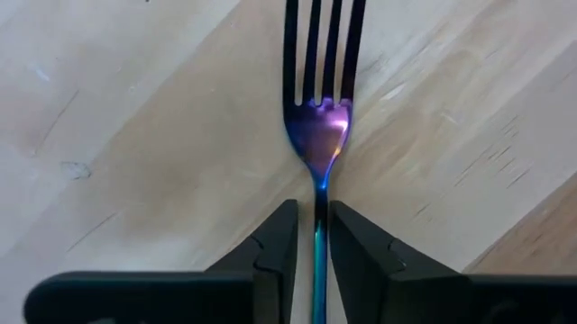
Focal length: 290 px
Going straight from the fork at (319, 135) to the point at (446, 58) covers 5.2 centimetres.
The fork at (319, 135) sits 9.8 centimetres from the camera.
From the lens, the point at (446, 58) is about 10.0 centimetres away.
